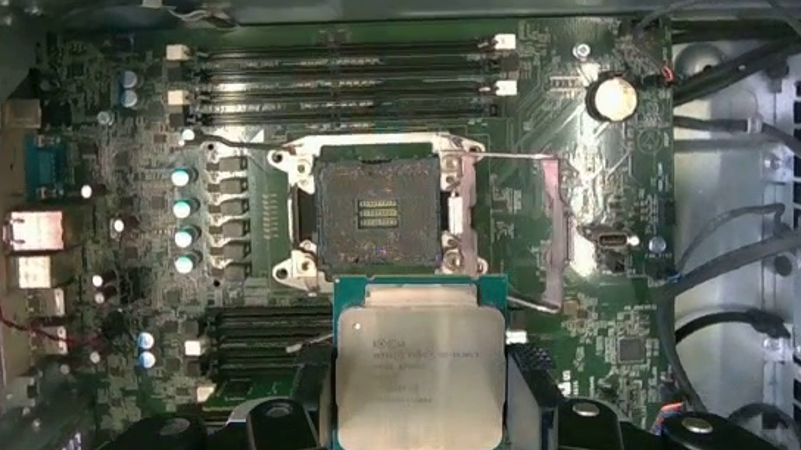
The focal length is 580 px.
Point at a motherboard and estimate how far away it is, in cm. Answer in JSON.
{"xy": [245, 168], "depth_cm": 27.9}
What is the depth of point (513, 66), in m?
0.266
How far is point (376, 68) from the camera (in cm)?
27.7
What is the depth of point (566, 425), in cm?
10.1
